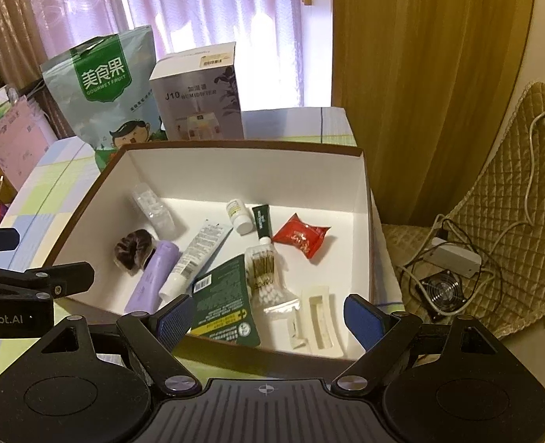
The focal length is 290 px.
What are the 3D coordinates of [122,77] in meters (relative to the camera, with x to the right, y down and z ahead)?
(-0.235, -0.229, 0.381)

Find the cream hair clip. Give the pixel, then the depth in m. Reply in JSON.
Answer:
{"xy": [321, 322], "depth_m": 0.290}

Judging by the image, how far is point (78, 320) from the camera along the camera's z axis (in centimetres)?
7.5

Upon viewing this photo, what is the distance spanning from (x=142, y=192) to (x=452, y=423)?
0.429 m

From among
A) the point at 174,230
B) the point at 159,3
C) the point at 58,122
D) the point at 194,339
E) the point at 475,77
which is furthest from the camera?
the point at 58,122

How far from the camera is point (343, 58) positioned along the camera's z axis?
1.719 ft

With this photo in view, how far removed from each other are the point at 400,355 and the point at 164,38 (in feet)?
5.140

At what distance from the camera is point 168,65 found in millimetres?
396

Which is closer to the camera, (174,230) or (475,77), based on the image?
(174,230)

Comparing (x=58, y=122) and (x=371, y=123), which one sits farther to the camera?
(x=58, y=122)

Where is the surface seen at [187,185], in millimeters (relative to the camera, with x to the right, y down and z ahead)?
(-128, -55, 429)

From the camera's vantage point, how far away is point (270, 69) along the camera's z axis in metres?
1.295

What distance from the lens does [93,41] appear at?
334mm

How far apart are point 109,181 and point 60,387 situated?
377 millimetres

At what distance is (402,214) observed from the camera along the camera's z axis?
88.5 centimetres

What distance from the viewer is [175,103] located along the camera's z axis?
1.367 ft

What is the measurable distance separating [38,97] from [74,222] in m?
1.735

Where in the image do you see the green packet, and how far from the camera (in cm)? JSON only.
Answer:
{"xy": [227, 302], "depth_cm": 30.6}

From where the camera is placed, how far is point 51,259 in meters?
0.264
